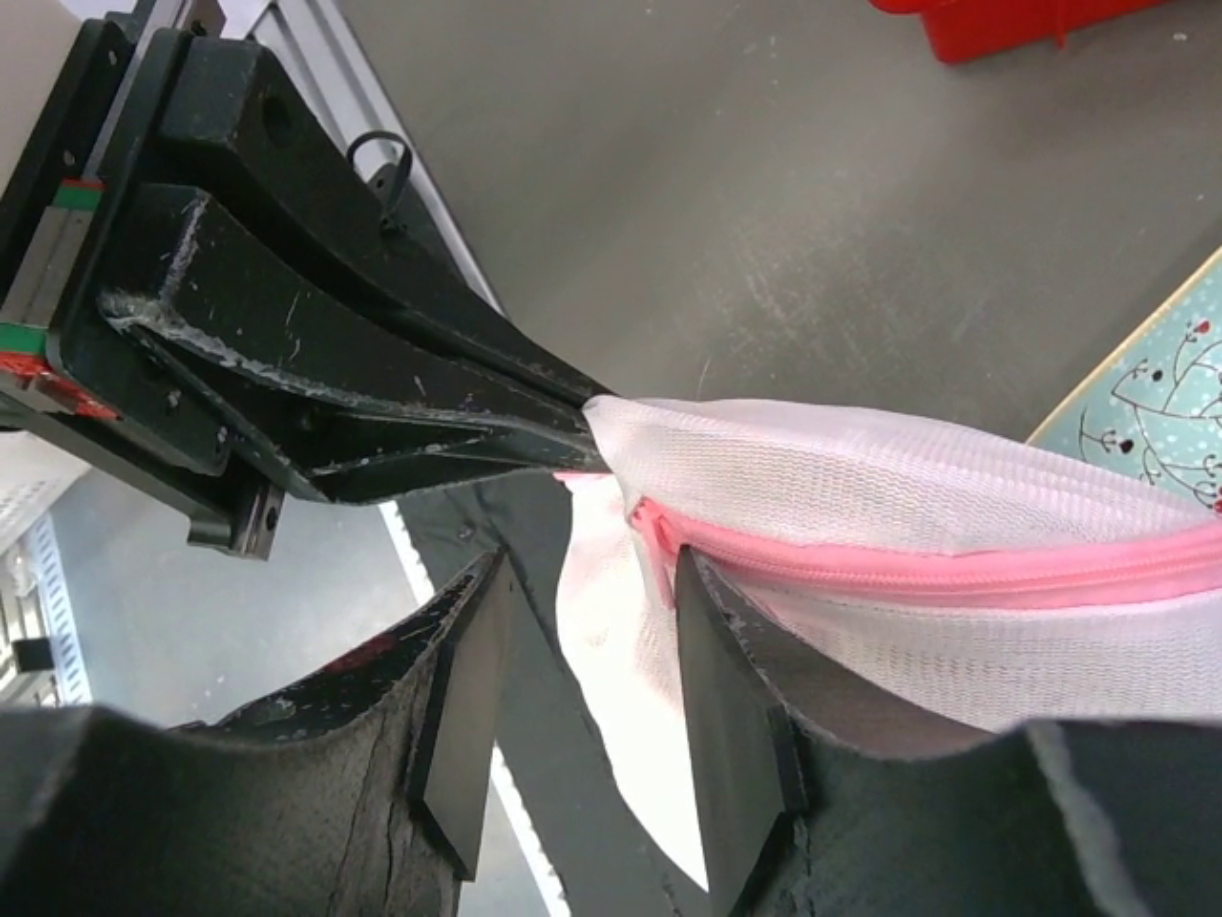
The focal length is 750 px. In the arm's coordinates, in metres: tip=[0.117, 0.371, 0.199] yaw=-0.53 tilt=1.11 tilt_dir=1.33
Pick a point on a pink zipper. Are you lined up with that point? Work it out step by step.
Pink zipper: at (917, 570)
Going straight down, the gripper lands at: (823, 576)
Offset right in the image ≈ 0.060 m
Offset up in the image ≈ -0.001 m
Image right, in the arm's axes = (cos(yaw), sin(yaw)) = (cos(-0.53), sin(-0.53)) = (0.863, -0.506)
Image up, in the arm's axes = (-sin(yaw), cos(yaw)) = (0.506, 0.863)
Move = offset right × image right + offset up × image up = 0.060 × (0.863, -0.506) + (-0.001) × (0.506, 0.863) = (0.051, -0.031) m
New position = tip + move = (0.117, 0.371) + (0.051, -0.031) = (0.168, 0.340) m
Distance to move = √(0.051² + (-0.031)²) = 0.060 m
Lined up (within 0.02 m)? 0.060 ≥ 0.02, so no
